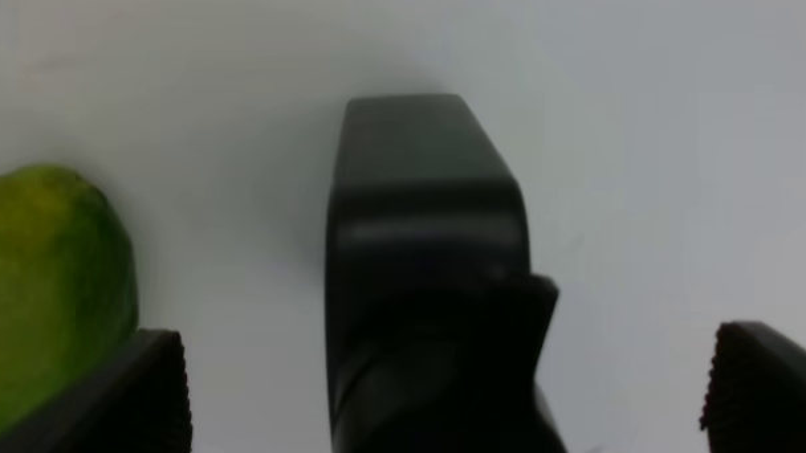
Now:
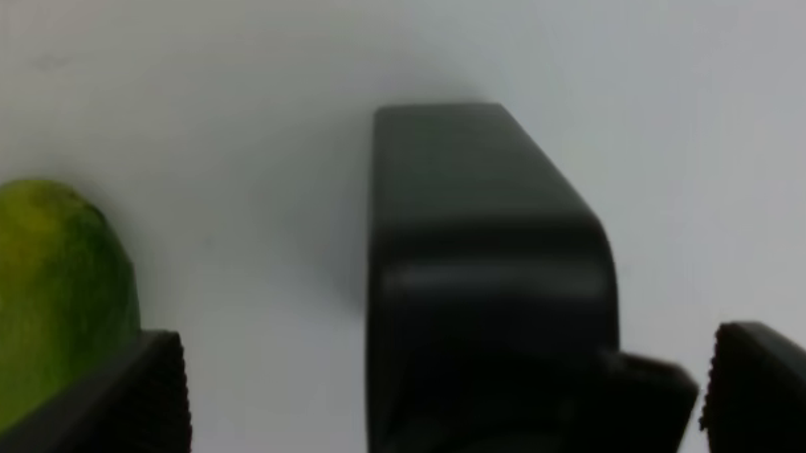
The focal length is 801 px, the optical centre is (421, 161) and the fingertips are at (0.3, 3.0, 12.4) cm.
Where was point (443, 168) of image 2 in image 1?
[396, 144]
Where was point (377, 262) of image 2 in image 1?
[333, 220]
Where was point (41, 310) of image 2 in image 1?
[52, 277]
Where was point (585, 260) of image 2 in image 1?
[504, 214]
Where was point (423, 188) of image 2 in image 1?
[375, 157]
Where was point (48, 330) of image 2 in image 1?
[58, 293]
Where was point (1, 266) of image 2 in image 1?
[17, 238]
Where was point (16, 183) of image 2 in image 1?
[28, 168]
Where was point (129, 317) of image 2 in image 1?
[128, 288]
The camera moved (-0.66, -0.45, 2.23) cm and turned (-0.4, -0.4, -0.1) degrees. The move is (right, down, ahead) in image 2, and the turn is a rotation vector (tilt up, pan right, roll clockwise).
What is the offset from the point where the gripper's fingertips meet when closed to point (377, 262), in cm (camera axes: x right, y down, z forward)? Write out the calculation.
In image 1: (333, 220)
Lens distortion: small
Without the rotation = (333, 220) rotated by (0.4, 0.4, 0.1) degrees = (339, 214)
Disparity in y = 214 − 262 = -48 px
Pixels from centre = 214 − 161 = 53 px
Depth = (focal length × move down − pixels from centre × move ahead) / disparity = (801 × (-0.45) − 53 × 2.23) / (-48) = (-360.45 − 118.19) / (-48) = -478.64 / (-48) = 10.0 cm
Right of the camera = (x − centre x) × depth / focal length = (377 − 421) × 10.0 / 801 = -0.5 cm
Down from the camera = (y − centre y) × depth / focal length = (262 − 161) × 10.0 / 801 = 1.3 cm
From the fingertips = (right, down, depth) − fingertips = (-0.5, 1.3, 10.0) − (0.3, 3.0, 12.4) = (-0.8, -1.7, -2.4) cm
Is that point where the fingertips would close? no
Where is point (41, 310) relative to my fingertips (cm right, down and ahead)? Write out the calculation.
In image 1: (52, 277)
Lens distortion: small
Without the rotation = (52, 277) rotated by (0.4, 0.4, 0.1) degrees = (59, 270)
Disparity in y = 270 − 310 = -40 px
Pixels from centre = 270 − 161 = 109 px
Depth = (focal length × move down − pixels from centre × move ahead) / disparity = (801 × (-0.45) − 109 × 2.23) / (-40) = (-360.45 − 243.07) / (-40) = -603.52 / (-40) = 15.1 cm
Right of the camera = (x − centre x) × depth / focal length = (41 − 421) × 15.1 / 801 = -7.2 cm
Down from the camera = (y − centre y) × depth / focal length = (310 − 161) × 15.1 / 801 = 2.8 cm
From the fingertips = (right, down, depth) − fingertips = (-7.2, 2.8, 15.1) − (0.3, 3.0, 12.4) = (-7.5, -0.2, 2.7) cm
Is that point where the fingertips would close? no
